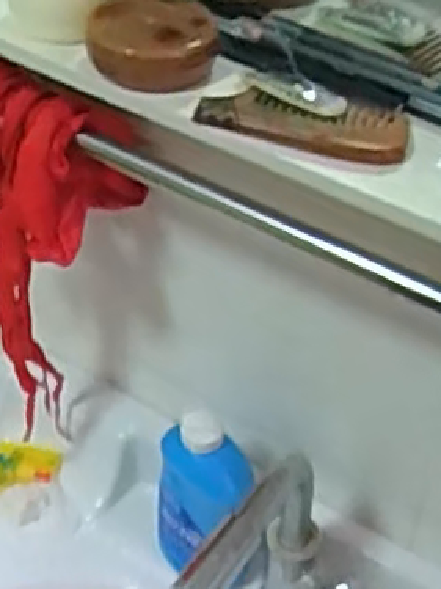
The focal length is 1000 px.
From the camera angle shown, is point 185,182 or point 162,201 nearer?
point 185,182

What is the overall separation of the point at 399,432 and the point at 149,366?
0.250 metres

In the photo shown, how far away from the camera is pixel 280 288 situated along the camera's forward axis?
0.768 metres

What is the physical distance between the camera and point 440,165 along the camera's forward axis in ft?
1.804

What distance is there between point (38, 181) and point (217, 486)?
0.285 metres

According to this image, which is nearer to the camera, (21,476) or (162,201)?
(162,201)

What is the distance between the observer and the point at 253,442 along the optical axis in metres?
0.897

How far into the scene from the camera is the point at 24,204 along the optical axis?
703mm

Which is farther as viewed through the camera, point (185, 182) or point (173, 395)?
point (173, 395)

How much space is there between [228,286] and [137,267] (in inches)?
3.27

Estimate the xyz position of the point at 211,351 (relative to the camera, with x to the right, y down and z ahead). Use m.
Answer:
(-0.008, 0.050, 0.870)

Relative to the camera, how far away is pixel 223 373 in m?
0.877

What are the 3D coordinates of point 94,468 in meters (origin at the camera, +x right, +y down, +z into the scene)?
(-0.119, 0.165, 0.937)

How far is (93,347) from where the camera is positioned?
0.933 metres

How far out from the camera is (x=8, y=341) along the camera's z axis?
79.9 cm

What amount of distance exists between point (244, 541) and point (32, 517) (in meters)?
0.347

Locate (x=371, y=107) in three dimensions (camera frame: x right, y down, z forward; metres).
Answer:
(0.087, -0.107, 0.584)

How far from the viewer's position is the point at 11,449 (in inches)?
37.30

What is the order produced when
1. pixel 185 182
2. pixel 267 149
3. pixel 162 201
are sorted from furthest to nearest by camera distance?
pixel 162 201, pixel 185 182, pixel 267 149

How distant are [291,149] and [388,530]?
42.1cm

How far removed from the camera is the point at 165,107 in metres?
0.578

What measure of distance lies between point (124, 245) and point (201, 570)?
0.964ft

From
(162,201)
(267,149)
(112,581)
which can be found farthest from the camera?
(112,581)
